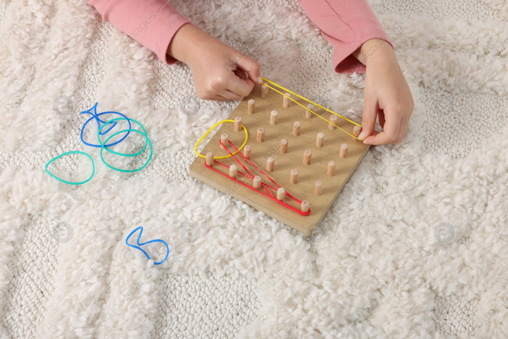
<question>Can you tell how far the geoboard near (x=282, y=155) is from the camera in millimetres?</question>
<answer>618 mm.</answer>
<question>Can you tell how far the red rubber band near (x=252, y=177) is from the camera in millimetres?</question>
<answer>602 mm.</answer>
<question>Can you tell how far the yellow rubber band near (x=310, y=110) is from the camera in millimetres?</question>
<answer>644 mm.</answer>
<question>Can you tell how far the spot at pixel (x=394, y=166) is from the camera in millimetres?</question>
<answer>612 mm.</answer>
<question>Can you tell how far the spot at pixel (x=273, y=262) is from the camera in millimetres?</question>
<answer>565 mm.</answer>
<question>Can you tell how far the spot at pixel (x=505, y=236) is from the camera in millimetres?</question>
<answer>573 mm.</answer>
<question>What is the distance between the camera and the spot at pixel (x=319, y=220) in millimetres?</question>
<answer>576 mm.</answer>
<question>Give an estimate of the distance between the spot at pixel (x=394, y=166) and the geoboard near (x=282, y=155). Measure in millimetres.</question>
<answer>119 mm.</answer>
